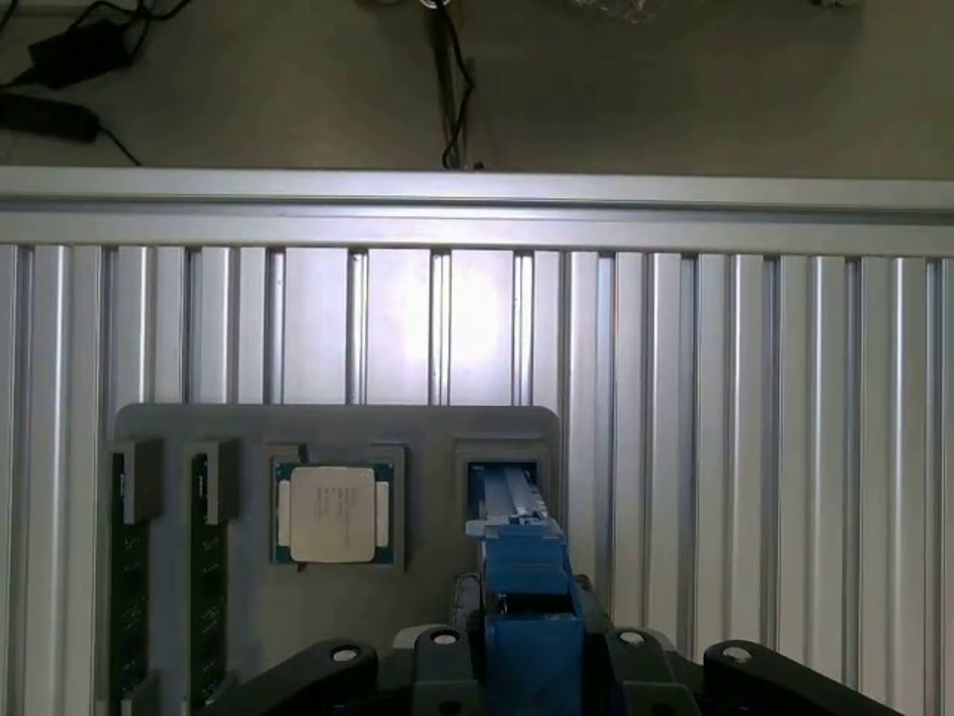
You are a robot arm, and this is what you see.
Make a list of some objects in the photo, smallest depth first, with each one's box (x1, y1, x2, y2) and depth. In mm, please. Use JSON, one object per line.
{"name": "green RAM module", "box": [189, 453, 228, 712], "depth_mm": 254}
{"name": "green RAM module", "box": [109, 452, 149, 716], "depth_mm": 254}
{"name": "gray plastic board", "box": [115, 404, 562, 716], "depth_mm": 268}
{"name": "black power adapter", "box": [0, 92, 142, 166], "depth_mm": 1097}
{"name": "black power adapter", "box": [25, 19, 133, 90], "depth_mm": 1101}

